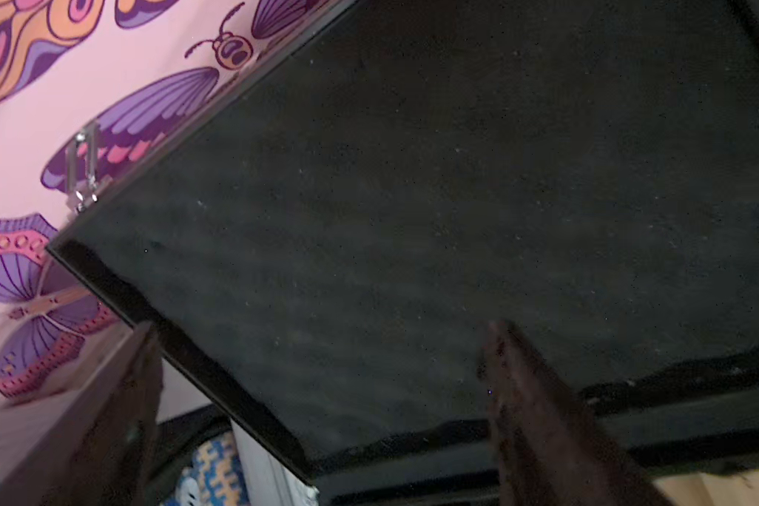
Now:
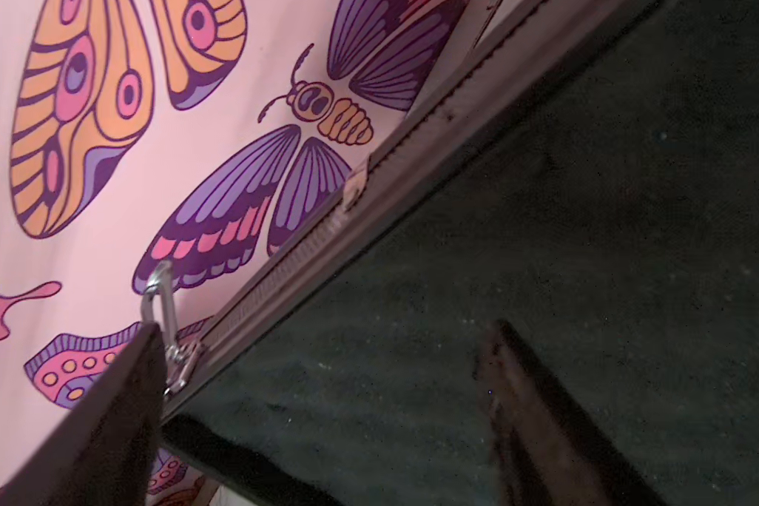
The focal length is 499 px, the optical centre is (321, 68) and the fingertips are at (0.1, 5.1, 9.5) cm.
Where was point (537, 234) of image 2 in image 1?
[350, 113]
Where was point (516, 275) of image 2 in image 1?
[335, 140]
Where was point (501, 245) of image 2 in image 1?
[327, 115]
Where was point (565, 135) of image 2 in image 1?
[367, 45]
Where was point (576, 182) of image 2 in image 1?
[371, 77]
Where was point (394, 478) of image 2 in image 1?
[235, 316]
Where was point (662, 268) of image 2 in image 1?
[415, 144]
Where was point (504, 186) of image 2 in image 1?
[334, 77]
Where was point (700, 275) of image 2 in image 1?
[433, 151]
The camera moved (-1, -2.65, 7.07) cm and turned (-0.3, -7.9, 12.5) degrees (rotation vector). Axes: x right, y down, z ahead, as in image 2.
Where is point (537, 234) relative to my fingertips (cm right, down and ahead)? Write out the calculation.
Match in image 1: (350, 113)
Lens distortion: small
Corrected for the turn = (350, 113) rotated by (0.3, 7.9, -12.5) degrees = (428, 96)
Shift in y = 96 - 234 = -138 px
Pixels from centre = 96 - 68 = 28 px
Depth = (focal length * move down - pixels from centre * move ahead) / shift = (499 * (-2.65) - 28 * 7.07) / (-138) = (-1322.35 - 197.96) / (-138) = -1520.31 / (-138) = 11.0 cm
Right of the camera ~ 4.8 cm
Down from the camera ~ 3.4 cm
Offset = (right, down, depth) - fingertips = (4.8, 3.4, 11.0) - (0.1, 5.1, 9.5) = (4.7, -1.7, 1.5) cm
Between the fingers? no
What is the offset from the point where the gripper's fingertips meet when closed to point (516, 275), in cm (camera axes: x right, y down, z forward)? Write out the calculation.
Match in image 1: (335, 140)
Lens distortion: small
Corrected for the turn = (335, 140) rotated by (0.3, 7.9, -12.5) degrees = (419, 126)
Shift in y = 126 - 275 = -149 px
Pixels from centre = 126 - 68 = 58 px
Depth = (focal length * move down - pixels from centre * move ahead) / shift = (499 * (-2.65) - 58 * 7.07) / (-149) = (-1322.35 - 410.06) / (-149) = -1732.41 / (-149) = 11.6 cm
Right of the camera ~ 4.5 cm
Down from the camera ~ 4.5 cm
Offset = (right, down, depth) - fingertips = (4.5, 4.5, 11.6) - (0.1, 5.1, 9.5) = (4.4, -0.6, 2.1) cm
Between the fingers? no
